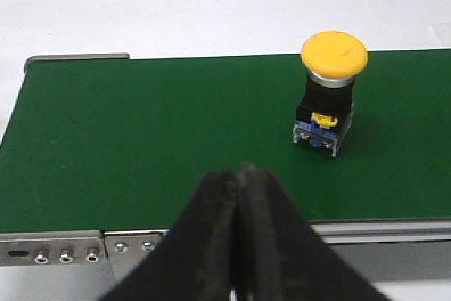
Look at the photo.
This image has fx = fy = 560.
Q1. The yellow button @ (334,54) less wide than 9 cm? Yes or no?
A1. Yes

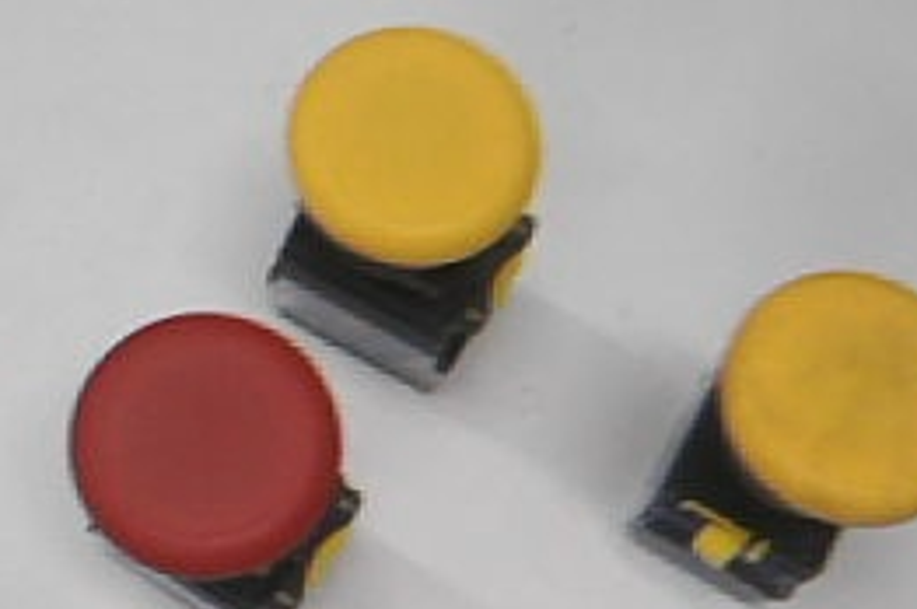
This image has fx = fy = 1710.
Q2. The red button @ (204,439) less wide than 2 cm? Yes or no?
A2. No

